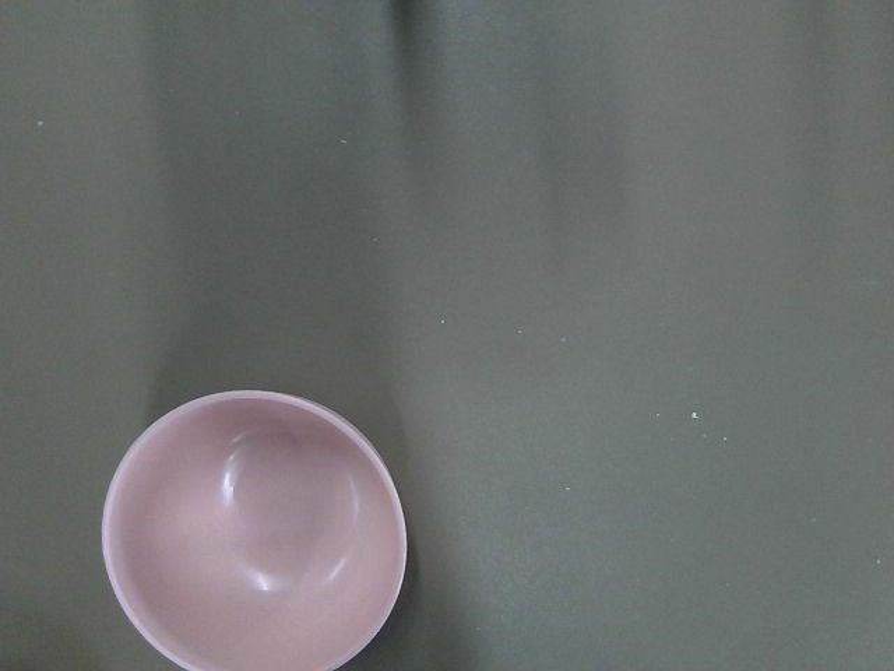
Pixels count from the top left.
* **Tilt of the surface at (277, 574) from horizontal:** 15°
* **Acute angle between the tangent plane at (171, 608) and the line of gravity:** 23°
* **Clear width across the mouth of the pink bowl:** 0.126 meters
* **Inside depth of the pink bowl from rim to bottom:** 0.048 meters
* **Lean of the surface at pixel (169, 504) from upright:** 30°
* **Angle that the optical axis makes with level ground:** 84°
